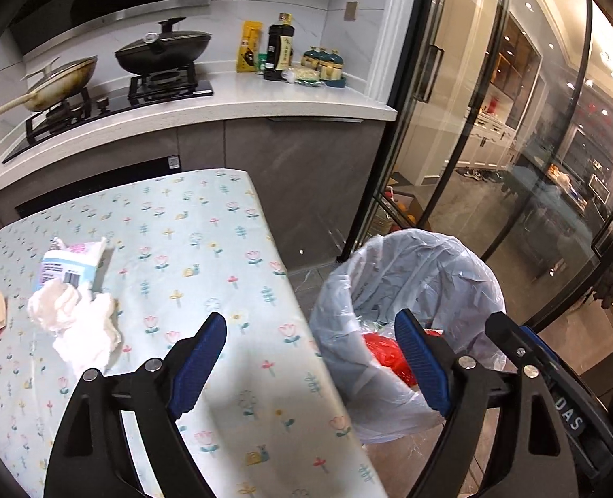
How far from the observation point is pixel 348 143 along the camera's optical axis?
72.7 centimetres

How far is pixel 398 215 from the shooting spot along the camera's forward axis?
2.914ft

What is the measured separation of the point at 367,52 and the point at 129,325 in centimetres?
98.8

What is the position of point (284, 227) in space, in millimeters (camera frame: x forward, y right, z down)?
(893, -81, -78)

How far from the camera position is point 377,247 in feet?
1.071

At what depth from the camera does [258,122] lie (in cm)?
56.7

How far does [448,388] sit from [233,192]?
360mm

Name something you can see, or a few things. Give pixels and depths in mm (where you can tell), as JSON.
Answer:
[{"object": "floral tabletop", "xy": [194, 240], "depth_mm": 284}, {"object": "blue-and-white packet", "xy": [71, 264]}]

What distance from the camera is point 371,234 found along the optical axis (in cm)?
113.6

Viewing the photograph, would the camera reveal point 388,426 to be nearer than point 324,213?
Yes

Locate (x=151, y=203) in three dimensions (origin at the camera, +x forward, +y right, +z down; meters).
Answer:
(0.319, -0.234, -0.067)

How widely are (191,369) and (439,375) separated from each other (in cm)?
8.6

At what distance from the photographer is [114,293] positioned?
21.5cm

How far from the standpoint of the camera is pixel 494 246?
0.536 meters

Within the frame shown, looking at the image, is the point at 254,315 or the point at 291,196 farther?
the point at 291,196

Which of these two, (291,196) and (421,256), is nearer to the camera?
(421,256)

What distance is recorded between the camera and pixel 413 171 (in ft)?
2.594

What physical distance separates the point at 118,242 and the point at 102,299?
0.106 m
